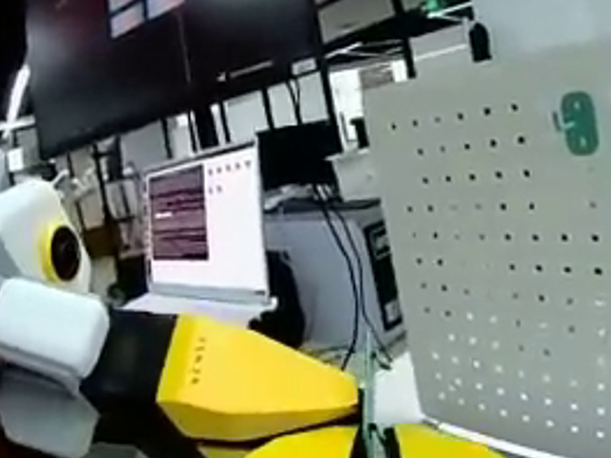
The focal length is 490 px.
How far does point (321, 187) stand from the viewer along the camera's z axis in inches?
116.35

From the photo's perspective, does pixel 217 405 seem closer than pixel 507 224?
Yes

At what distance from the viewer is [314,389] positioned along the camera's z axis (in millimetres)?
115

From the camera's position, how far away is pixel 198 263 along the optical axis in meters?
0.835

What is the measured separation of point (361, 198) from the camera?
8.473 ft

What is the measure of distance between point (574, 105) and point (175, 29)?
550 mm

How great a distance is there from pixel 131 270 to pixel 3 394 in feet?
13.949

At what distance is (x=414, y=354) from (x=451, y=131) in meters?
0.250

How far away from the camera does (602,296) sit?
0.319 metres

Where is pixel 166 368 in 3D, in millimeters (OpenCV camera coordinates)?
(-34, 33, 111)

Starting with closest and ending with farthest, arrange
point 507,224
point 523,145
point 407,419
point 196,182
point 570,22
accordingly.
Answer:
point 523,145, point 507,224, point 407,419, point 196,182, point 570,22

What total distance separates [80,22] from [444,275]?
0.723 metres

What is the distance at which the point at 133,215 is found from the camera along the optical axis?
459.3 centimetres

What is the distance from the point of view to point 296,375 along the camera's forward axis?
11.6cm

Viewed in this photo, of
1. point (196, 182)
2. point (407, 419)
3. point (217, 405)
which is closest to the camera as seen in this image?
point (217, 405)

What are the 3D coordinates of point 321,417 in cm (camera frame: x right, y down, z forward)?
(0.3, 4.6, 11.4)

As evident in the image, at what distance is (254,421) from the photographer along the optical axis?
0.359 ft

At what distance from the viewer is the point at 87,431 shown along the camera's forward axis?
11.0 cm

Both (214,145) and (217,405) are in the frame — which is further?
(214,145)

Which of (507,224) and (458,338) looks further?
(458,338)

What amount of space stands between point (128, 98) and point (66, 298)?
0.679 m

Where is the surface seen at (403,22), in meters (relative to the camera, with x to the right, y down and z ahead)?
(0.810, -1.773, 3.888)

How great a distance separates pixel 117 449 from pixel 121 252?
191.97 inches
